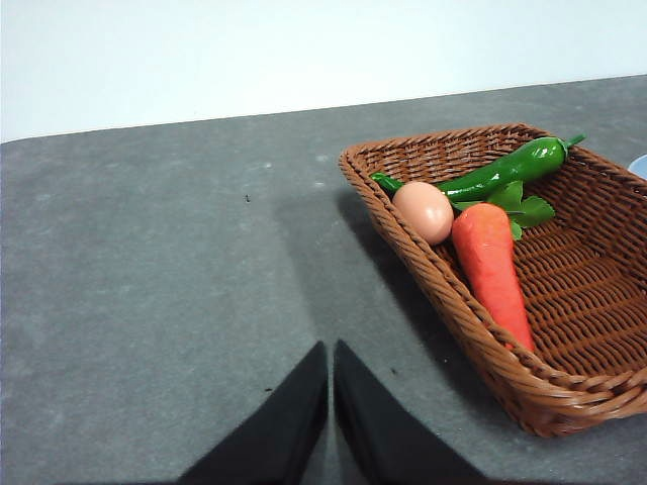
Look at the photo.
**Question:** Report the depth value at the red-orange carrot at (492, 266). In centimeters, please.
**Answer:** approximately 28.5 centimeters

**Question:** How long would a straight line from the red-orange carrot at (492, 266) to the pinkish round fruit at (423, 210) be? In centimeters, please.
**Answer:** approximately 7.5 centimeters

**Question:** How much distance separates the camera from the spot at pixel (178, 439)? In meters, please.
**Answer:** approximately 0.242 meters

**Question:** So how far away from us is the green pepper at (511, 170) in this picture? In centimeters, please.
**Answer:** approximately 38.6 centimeters

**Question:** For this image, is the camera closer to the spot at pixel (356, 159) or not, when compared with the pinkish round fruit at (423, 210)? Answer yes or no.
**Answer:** no

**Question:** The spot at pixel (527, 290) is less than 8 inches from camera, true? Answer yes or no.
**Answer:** no

